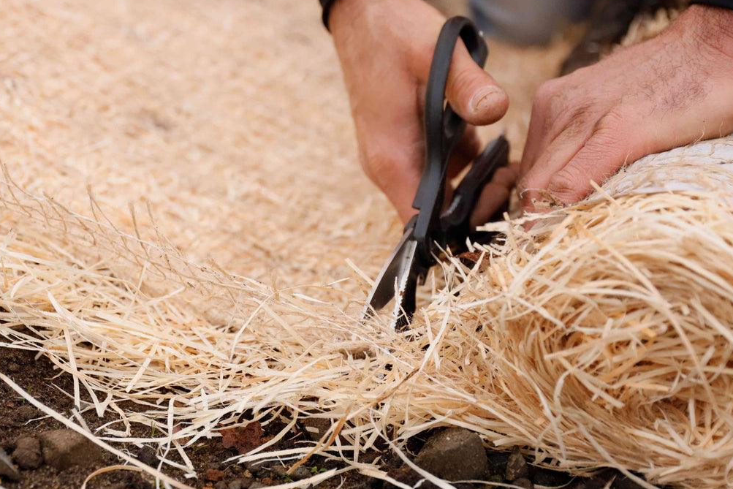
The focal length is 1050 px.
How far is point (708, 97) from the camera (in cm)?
52.2
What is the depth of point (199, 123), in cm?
82.1
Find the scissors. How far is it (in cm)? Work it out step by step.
Pixel: (432, 185)
Edges: (403, 327), (476, 27)
Apparent span = sqrt((476 - 403)^2 + (327 - 27)^2) = 309 px
Real span: about 17.2 cm
Distance = focal length * real span / apparent span = 1050 * 17.2 / 309 = 58.4 cm
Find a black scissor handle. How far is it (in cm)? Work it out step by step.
Pixel: (442, 121)
Edges: (422, 255), (462, 16)
Apparent span = sqrt((462 - 422)^2 + (255 - 16)^2) = 242 px
Real span: about 13.6 cm
Distance = focal length * real span / apparent span = 1050 * 13.6 / 242 = 59.0 cm
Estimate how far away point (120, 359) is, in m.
0.56
